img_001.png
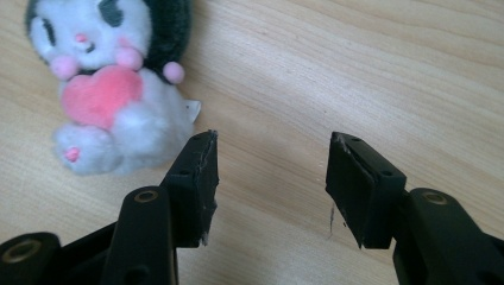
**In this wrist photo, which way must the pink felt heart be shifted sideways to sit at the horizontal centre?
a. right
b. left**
a

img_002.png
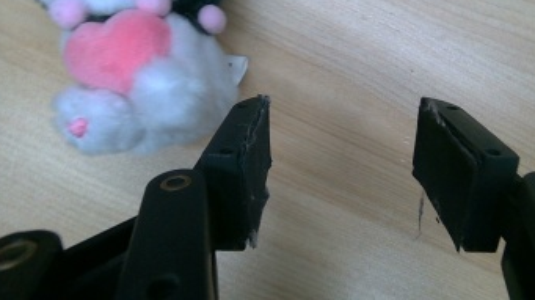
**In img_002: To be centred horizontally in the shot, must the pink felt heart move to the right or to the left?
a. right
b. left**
a

